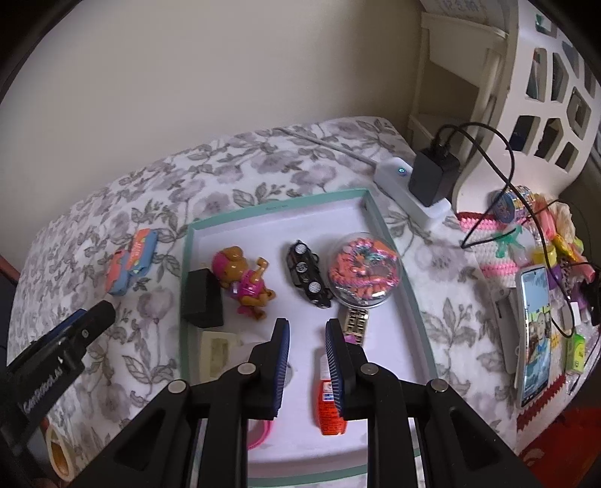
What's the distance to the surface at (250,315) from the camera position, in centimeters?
22.1 centimeters
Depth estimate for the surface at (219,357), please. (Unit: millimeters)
187 millimeters
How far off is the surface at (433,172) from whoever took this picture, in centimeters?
20.7 centimeters
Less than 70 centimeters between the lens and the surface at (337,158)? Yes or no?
Yes
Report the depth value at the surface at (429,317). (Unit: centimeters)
21.6 centimeters
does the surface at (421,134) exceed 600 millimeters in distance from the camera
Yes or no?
No
